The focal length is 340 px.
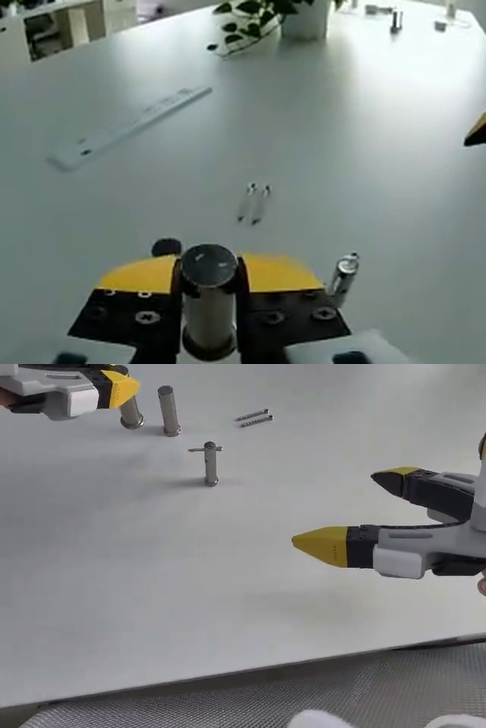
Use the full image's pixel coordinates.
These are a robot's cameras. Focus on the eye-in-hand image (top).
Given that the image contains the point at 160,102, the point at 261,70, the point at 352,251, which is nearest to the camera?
the point at 352,251

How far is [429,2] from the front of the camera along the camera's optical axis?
1786mm

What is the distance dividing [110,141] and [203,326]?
1.205 feet

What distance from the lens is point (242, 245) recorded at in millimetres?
294

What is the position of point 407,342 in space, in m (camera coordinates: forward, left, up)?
(0.207, -0.120, -0.122)

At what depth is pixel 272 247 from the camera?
29.0cm

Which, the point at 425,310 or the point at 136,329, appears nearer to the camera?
the point at 136,329

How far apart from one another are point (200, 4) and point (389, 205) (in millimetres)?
3074

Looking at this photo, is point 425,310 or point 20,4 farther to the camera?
point 20,4

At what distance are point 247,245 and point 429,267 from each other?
0.163 m

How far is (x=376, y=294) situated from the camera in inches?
9.60

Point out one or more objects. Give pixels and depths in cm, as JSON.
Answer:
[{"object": "long white strip", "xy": [132, 126], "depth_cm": 46.6}]

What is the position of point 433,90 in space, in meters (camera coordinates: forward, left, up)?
(0.549, -0.365, 0.151)

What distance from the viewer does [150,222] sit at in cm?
31.3

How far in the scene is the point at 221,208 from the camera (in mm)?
331

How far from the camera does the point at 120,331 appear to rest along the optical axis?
0.244 ft

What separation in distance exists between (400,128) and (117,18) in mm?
3008

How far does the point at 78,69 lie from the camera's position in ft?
2.290
